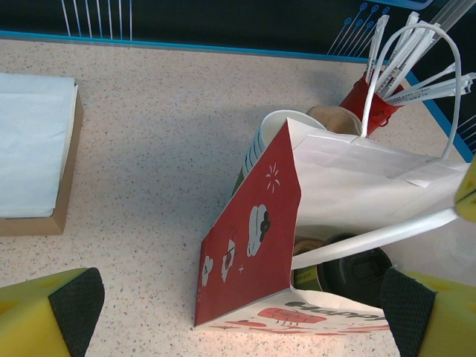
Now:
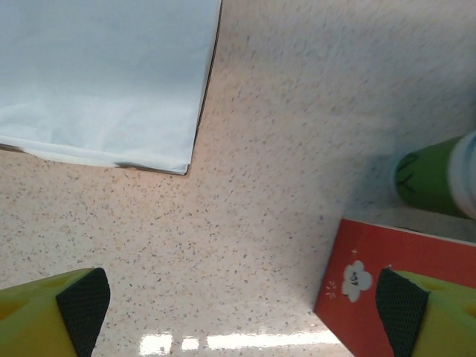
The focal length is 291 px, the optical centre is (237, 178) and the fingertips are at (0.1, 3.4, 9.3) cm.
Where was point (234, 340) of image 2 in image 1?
out of view
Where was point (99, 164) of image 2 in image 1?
out of view
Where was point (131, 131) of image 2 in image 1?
[2, 193]
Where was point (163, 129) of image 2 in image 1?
[30, 187]
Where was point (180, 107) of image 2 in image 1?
[44, 170]
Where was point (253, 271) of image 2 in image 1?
[131, 301]
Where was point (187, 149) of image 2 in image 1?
[51, 197]
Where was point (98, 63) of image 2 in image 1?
out of view
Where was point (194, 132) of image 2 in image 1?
[57, 185]
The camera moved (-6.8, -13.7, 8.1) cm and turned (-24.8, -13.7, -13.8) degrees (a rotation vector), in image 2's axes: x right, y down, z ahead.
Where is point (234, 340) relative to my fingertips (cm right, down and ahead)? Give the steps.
Same point in image 1: out of view, so can't triangulate
Depth ≈ 30.5 cm
Right of the camera ≈ -0.4 cm
Down from the camera ≈ 17.2 cm
From the fingertips = (right, down, depth) − fingertips = (-0.4, 17.2, 30.5) − (0.1, 3.4, 9.3) = (-0.5, 13.8, 21.2) cm
If I closed now, would that point be between the fingertips? no
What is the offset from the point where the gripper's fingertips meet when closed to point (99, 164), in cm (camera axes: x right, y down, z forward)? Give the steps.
Same point in image 1: out of view, so can't triangulate
Depth ≈ 26.0 cm
Right of the camera ≈ -12.5 cm
Down from the camera ≈ -1.2 cm
From the fingertips = (right, down, depth) − fingertips = (-12.5, -1.2, 26.0) − (0.1, 3.4, 9.3) = (-12.6, -4.6, 16.7) cm
If I closed now, would that point be between the fingertips? no
